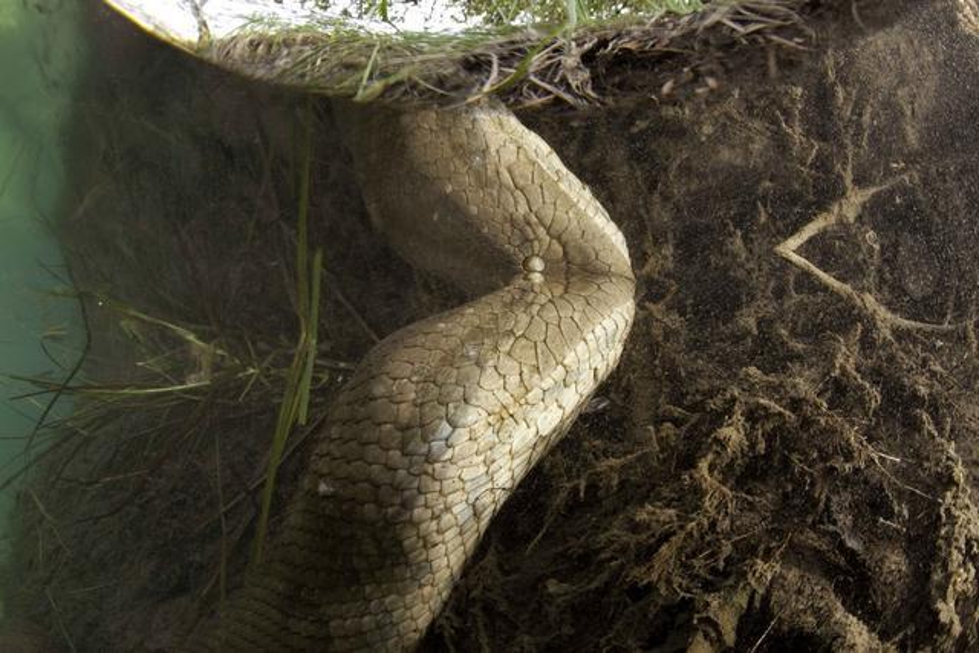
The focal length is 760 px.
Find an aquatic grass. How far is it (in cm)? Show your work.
Pixel: (306, 338)
Endpoints: (260, 563), (306, 104)
Span in the image = √((306 − 260)² + (563 − 104)²) = 461 px
True span ≈ 35.0 cm
Distance = focal length × true span / span in the image = 760 × 35.0 / 461 = 57.7 cm
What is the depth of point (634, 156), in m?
0.636
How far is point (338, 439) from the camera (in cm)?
56.0
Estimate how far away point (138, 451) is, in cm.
62.8
